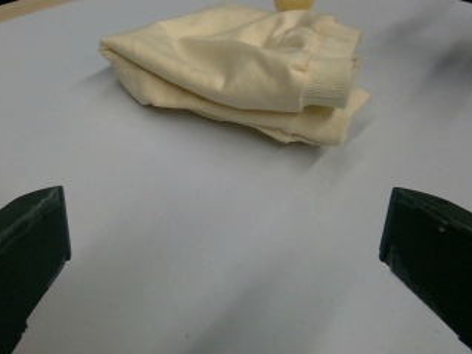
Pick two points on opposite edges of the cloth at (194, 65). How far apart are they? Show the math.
Real size ≈ 19.1 cm
Edge pixels: (107, 57), (353, 81)
Size in pixels = √((353 - 107)² + (81 - 57)²) = 247 px
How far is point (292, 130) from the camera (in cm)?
22.5
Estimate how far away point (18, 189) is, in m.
0.217
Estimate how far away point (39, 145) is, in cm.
24.4
